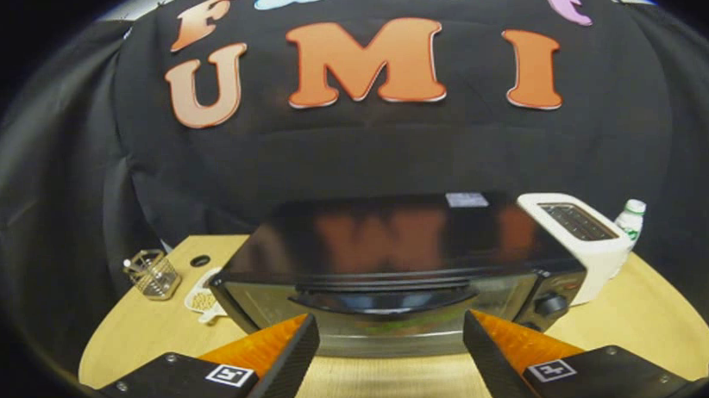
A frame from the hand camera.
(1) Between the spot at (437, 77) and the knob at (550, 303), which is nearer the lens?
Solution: knob at (550, 303)
